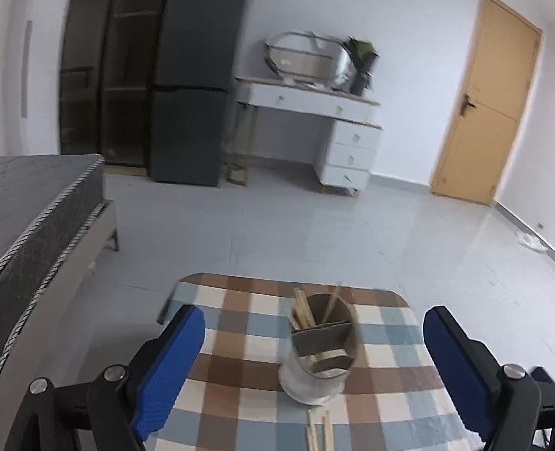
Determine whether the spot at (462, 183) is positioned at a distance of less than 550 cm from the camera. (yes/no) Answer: Yes
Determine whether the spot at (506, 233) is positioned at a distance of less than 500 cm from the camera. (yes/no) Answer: Yes
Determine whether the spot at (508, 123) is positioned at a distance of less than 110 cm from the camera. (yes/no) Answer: No
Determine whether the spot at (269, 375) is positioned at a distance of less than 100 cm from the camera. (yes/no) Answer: Yes
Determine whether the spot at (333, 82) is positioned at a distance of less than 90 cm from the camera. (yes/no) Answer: No
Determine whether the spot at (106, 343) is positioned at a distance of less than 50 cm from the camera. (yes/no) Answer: No
